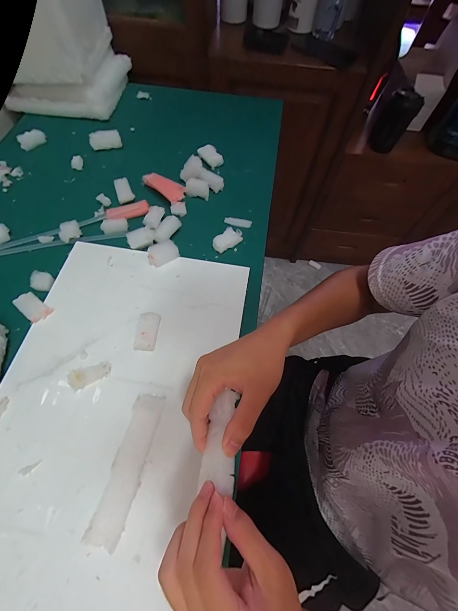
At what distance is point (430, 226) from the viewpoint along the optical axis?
1046 mm

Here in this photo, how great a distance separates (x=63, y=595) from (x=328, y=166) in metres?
1.117

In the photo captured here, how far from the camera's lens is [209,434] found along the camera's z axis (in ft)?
0.826

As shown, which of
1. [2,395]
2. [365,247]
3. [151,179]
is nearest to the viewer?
[2,395]

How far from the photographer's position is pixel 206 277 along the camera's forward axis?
438 millimetres

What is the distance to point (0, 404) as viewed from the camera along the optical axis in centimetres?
33.8

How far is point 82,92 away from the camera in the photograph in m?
0.569

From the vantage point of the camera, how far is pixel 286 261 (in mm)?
1340

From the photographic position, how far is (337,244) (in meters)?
1.210

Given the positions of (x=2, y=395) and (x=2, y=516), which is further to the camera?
(x=2, y=395)

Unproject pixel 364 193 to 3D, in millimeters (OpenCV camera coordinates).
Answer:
(485, -399, 965)

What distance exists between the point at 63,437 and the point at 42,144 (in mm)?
582

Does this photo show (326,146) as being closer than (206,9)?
No

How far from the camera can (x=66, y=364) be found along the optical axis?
1.205ft

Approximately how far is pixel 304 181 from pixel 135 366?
930 mm

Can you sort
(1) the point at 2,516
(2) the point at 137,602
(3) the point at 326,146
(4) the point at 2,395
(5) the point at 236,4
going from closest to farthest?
(2) the point at 137,602 → (1) the point at 2,516 → (4) the point at 2,395 → (5) the point at 236,4 → (3) the point at 326,146

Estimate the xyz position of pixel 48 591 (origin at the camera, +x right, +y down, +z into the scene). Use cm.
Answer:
(-17.8, 28.3, 26.7)

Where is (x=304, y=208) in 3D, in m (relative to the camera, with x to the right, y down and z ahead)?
(0.308, -0.399, 1.106)

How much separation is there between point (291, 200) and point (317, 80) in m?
0.439

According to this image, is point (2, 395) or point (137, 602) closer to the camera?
point (137, 602)

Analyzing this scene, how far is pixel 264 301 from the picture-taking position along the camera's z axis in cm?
126.2

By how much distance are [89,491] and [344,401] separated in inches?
13.88

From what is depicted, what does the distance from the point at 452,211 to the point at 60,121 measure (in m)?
1.235
